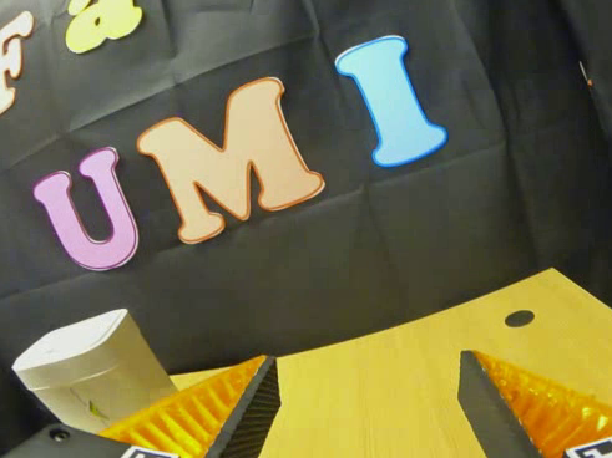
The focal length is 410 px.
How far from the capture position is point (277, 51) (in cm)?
85.1

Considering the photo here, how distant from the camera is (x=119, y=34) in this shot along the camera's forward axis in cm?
86.8

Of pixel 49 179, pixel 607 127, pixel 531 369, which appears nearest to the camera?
pixel 531 369

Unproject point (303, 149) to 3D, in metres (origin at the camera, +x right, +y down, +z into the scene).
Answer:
(-0.007, -0.194, 0.871)

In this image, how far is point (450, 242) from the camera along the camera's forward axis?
0.859 meters

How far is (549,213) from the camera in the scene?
824 millimetres

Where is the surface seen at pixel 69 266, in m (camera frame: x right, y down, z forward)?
(-0.632, 0.116, 0.953)

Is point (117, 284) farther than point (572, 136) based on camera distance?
Yes

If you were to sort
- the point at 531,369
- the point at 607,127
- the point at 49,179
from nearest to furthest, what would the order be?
the point at 531,369 < the point at 607,127 < the point at 49,179

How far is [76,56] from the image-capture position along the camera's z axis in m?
0.879

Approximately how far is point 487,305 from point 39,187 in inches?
45.31

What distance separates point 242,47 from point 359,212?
1.668 ft

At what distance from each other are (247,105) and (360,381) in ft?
2.262

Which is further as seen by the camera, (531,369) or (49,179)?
(49,179)

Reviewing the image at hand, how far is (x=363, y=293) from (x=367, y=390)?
0.938 feet

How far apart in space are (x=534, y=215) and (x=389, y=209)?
1.109 feet

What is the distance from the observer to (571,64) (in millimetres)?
765

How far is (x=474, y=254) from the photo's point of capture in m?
0.857

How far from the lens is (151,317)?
0.966 meters

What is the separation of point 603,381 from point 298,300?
657mm

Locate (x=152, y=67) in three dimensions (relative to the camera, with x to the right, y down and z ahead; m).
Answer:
(-0.389, -0.441, 0.891)

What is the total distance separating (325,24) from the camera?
32.86 inches
